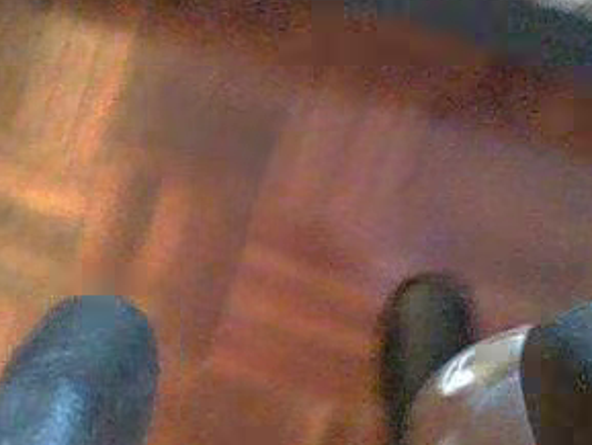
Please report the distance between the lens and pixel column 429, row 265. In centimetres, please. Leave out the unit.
65
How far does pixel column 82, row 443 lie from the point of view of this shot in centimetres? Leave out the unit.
7
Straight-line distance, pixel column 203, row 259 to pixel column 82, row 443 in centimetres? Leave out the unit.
59
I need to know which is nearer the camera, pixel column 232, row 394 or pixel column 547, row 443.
pixel column 547, row 443
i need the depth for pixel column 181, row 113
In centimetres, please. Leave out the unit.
66
